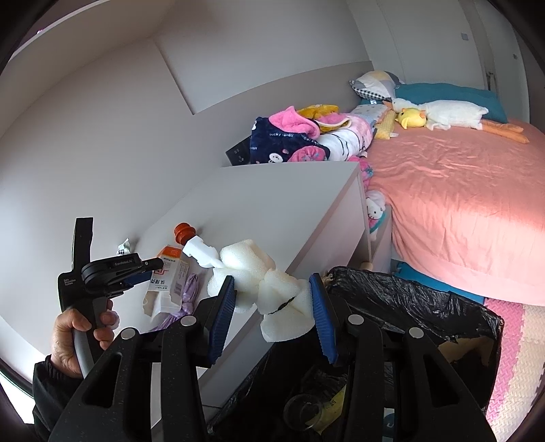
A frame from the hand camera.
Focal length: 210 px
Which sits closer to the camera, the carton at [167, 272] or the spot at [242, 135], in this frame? The carton at [167, 272]
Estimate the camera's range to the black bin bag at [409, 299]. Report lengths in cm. Approx. 25.1 centimetres
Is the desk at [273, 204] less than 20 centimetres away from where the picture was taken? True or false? False
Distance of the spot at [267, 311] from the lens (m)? Approx. 0.117 metres
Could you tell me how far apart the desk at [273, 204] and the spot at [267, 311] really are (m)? Approx. 0.283 metres
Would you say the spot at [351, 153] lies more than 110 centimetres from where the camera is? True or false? False
